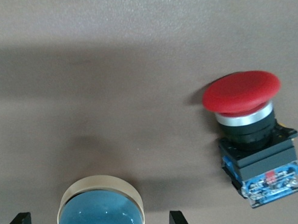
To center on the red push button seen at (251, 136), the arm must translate right.
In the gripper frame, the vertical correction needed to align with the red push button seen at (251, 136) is 6 cm up.
